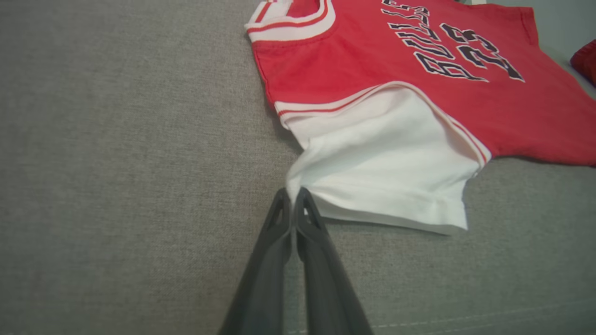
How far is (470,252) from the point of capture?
142 mm

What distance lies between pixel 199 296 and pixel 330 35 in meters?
0.20

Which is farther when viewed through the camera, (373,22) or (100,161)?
(373,22)

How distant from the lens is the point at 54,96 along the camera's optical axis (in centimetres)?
11.9

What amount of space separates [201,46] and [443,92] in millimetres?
186

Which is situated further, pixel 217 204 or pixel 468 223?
pixel 468 223

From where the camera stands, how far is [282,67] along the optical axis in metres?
0.15

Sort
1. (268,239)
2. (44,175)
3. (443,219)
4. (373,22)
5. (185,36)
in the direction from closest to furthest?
1. (268,239)
2. (44,175)
3. (443,219)
4. (185,36)
5. (373,22)

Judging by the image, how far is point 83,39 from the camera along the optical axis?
5.43 inches

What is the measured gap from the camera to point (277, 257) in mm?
70

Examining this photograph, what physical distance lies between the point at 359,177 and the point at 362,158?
0.01 m

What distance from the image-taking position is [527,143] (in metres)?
0.17

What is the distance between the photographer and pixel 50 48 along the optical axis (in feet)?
0.43

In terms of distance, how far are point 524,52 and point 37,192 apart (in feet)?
1.63

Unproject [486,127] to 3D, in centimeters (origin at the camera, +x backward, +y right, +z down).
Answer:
(-16.8, 14.4, -3.8)

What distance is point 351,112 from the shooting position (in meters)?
0.14

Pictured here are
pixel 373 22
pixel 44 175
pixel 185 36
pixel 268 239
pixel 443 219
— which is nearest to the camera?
pixel 268 239

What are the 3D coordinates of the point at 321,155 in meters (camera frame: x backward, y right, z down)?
(-0.113, 0.013, -0.011)

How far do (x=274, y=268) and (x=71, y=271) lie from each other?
97 millimetres

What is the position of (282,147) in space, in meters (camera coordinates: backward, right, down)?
(-0.138, -0.008, -0.018)

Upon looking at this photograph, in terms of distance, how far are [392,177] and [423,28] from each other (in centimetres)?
20.8

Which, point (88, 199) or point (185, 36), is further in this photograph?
point (185, 36)

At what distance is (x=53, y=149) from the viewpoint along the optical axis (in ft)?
0.36
